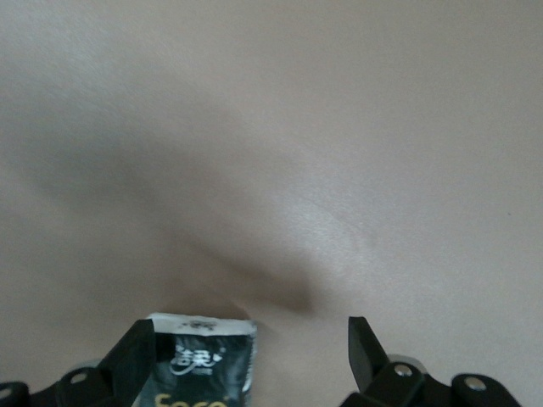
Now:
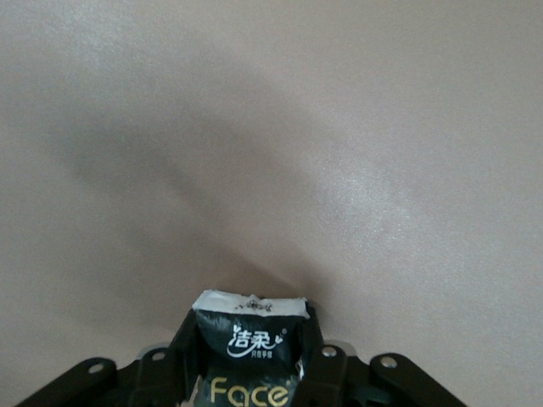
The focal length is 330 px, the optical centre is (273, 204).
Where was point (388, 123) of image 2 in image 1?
[346, 185]
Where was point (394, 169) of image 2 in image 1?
[353, 223]
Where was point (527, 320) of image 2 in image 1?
[464, 351]
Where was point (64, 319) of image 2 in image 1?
[45, 365]
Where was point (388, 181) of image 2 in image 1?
[347, 234]
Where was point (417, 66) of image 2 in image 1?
[369, 139]
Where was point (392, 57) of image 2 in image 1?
[349, 131]
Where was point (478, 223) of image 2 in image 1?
[422, 269]
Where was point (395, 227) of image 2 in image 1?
[354, 273]
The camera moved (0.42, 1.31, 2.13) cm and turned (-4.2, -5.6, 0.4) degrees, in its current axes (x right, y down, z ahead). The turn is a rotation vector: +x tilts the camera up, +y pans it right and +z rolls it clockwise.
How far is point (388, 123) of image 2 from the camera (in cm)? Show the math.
In image 1: (346, 185)
Lens distortion: small
Corrected for the turn = (346, 185) rotated by (4.2, 5.6, -0.4) degrees = (381, 159)
Parallax in y = 159 − 123 = 36 px
Pixels from centre = 159 − 204 = -45 px
Depth = (focal length × move down − pixels from centre × move ahead) ÷ parallax = (330 × 1.31 − (-45) × 2.13) ÷ 36 = (432.3 − (-95.85)) ÷ 36 = 528.15 ÷ 36 = 14.7 cm
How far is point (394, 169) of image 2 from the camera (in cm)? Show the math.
In image 1: (353, 223)
Lens distortion: small
Corrected for the turn = (353, 223) rotated by (4.2, 5.6, -0.4) degrees = (388, 198)
Parallax in y = 198 − 169 = 29 px
Pixels from centre = 198 − 204 = -6 px
Depth = (focal length × move down − pixels from centre × move ahead) ÷ parallax = (330 × 1.31 − (-6) × 2.13) ÷ 29 = (432.3 − (-12.78)) ÷ 29 = 445.08 ÷ 29 = 15.3 cm
